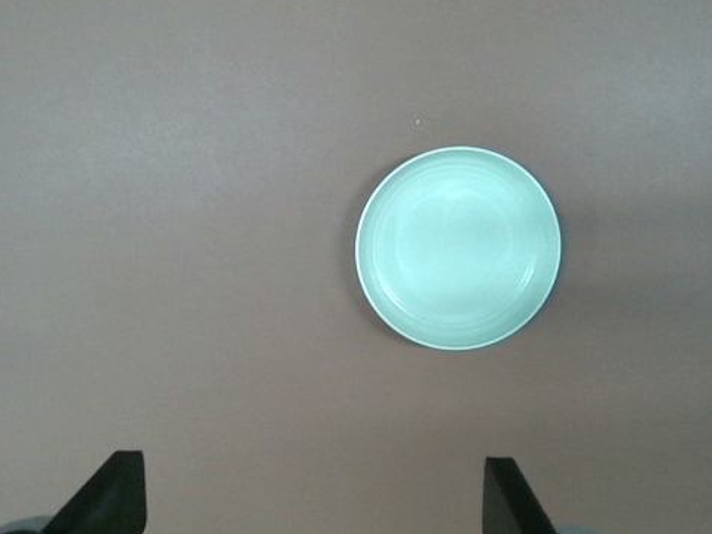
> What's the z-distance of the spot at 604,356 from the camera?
approximately 53.7 cm
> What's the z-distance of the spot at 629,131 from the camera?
approximately 50.6 cm
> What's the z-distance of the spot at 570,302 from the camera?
approximately 53.2 cm
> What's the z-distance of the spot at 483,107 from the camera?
approximately 51.1 cm
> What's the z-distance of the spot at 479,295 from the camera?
approximately 52.9 cm
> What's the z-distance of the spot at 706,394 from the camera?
approximately 53.8 cm
